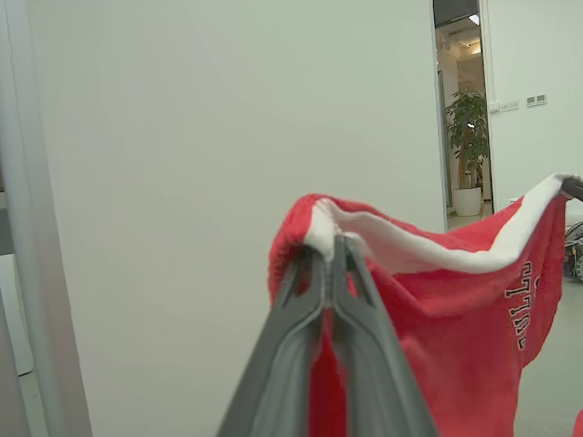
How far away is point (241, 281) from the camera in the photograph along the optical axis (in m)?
0.55

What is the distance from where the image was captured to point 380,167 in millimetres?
813

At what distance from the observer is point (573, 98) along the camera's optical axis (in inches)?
119.32

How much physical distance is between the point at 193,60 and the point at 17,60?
7.70 inches

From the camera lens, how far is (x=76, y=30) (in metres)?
0.42

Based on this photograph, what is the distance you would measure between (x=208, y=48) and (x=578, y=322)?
2.16m

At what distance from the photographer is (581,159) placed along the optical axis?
3091 millimetres

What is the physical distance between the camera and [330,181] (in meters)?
0.69

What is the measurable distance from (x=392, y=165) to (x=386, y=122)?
0.09m

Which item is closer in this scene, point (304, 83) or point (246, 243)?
point (246, 243)

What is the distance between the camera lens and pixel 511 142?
3.39 m

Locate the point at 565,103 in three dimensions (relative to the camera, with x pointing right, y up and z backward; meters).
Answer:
(2.284, 0.962, -3.077)

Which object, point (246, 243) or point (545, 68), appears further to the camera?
point (545, 68)

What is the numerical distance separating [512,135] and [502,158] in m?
0.21

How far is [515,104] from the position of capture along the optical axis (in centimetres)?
330.5

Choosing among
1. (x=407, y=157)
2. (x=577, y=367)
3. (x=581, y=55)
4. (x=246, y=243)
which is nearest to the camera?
(x=246, y=243)

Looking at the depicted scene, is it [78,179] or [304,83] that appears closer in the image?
[78,179]

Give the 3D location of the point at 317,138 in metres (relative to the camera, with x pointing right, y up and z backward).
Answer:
(0.046, 0.139, -0.673)

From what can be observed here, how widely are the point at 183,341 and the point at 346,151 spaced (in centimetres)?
44.4

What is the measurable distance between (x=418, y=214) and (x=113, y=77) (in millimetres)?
724

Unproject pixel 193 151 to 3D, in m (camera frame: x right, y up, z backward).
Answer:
(-0.124, 0.087, -0.507)

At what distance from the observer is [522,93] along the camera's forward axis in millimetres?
3257

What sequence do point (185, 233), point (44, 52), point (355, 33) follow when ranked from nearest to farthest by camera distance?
point (44, 52)
point (185, 233)
point (355, 33)
